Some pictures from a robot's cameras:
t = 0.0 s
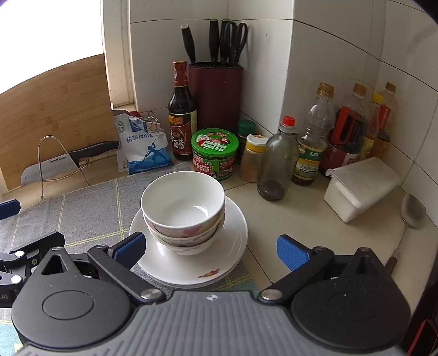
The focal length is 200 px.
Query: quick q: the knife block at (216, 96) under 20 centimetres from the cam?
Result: No
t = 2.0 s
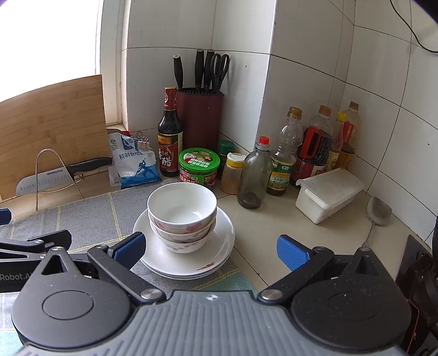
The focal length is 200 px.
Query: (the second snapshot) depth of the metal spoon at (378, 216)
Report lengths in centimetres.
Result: 47.2 centimetres
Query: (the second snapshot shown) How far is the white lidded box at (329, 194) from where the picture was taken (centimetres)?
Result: 43.4 centimetres
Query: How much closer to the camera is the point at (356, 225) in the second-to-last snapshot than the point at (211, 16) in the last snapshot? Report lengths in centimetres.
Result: 8.9 centimetres
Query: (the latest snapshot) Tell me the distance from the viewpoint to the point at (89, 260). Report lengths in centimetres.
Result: 7.6 centimetres
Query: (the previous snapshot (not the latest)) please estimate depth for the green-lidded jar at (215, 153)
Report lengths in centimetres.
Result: 40.2 centimetres
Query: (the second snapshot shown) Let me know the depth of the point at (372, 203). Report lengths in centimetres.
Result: 50.1 centimetres
